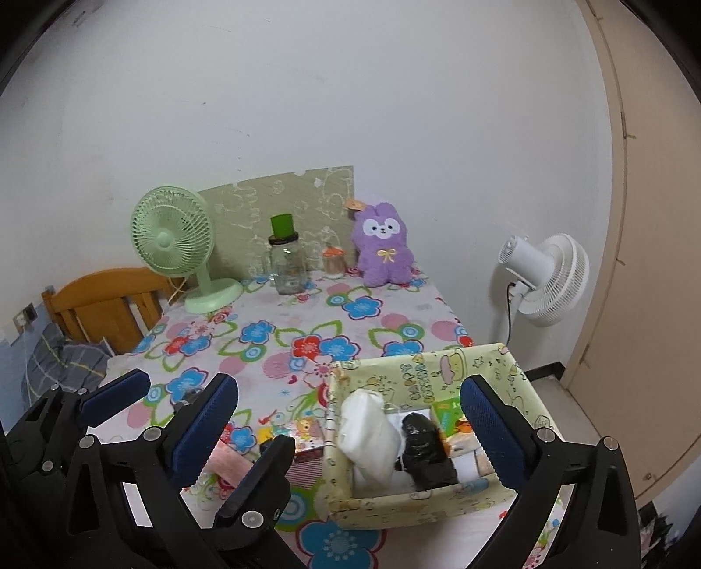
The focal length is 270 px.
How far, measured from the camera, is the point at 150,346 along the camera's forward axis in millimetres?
487

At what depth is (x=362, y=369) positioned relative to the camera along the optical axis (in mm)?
271

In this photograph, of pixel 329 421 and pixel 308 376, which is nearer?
pixel 329 421

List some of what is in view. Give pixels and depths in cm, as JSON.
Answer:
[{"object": "patterned box", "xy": [416, 508], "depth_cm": 14.1}, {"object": "white pouch", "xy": [368, 433], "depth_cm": 21.0}]

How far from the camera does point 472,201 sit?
2.286ft

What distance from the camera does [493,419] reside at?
0.255 ft

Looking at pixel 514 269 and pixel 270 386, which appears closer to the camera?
pixel 270 386

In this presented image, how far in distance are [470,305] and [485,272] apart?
12.7 centimetres

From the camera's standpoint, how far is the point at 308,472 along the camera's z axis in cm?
25.3

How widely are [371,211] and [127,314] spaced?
926 mm

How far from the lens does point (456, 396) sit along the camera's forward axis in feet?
0.947

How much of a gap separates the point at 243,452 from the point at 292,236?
1.501 feet

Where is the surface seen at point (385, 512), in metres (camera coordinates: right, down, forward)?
(0.025, 0.143, 0.139)

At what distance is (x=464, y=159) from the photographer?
2.091 ft

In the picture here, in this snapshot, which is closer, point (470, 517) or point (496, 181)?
point (470, 517)

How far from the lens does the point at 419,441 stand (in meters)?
0.237

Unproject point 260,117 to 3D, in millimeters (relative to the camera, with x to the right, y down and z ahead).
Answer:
(-227, -476, 557)

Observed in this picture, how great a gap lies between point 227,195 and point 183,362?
1.510ft
